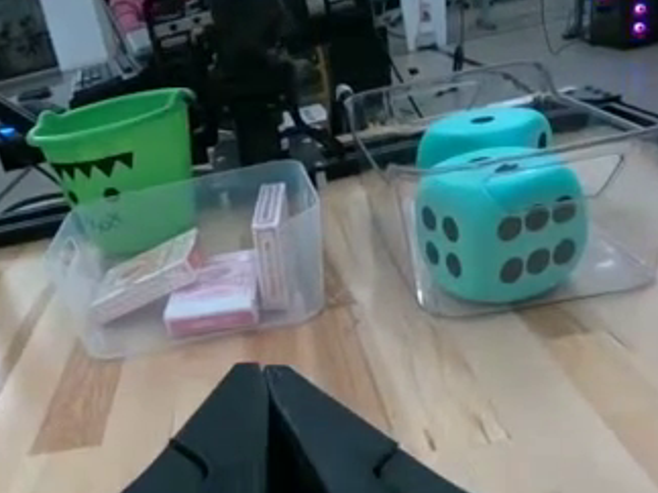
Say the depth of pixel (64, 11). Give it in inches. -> 164.5 in
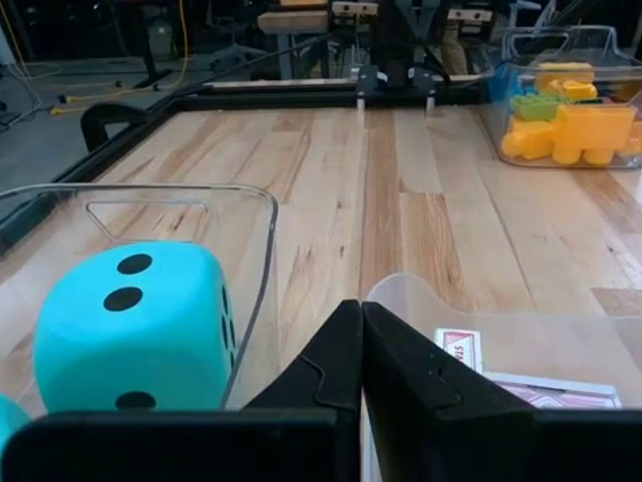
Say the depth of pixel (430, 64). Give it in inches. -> 27.4 in
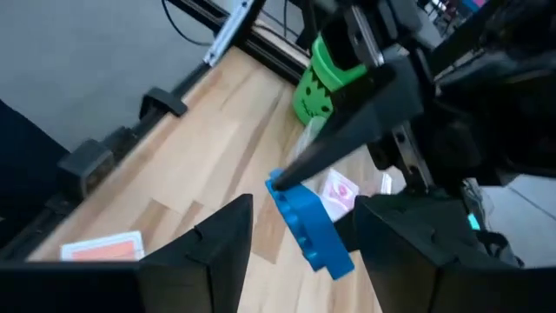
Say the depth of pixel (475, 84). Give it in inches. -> 5.6 in
